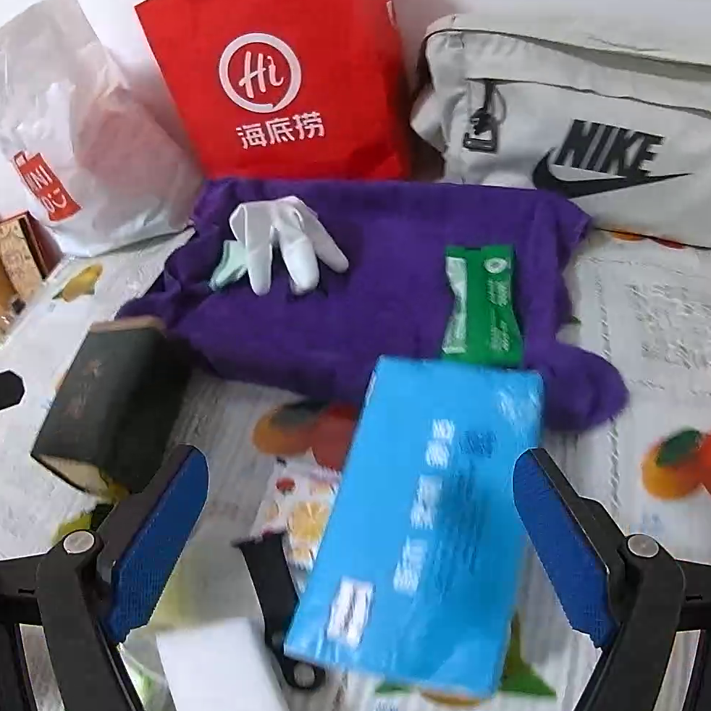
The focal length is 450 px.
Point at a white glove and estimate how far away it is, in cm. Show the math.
Pixel: (285, 220)
Edges: (273, 200), (306, 292)
Size in pixels = √((306 − 273)² + (292 − 200)²) = 98 px
Real size ≈ 7.9 cm
Depth = focal length × real size / size in pixels = 450 × 7.9 / 98 = 36.3 cm
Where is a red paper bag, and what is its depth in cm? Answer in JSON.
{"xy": [277, 51], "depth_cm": 34.6}
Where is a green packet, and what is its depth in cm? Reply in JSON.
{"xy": [482, 331], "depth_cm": 29.7}
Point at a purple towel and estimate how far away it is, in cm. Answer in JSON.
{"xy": [402, 295], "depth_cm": 34.1}
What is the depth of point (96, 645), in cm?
4.5
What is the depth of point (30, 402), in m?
0.359
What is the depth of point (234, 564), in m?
0.230
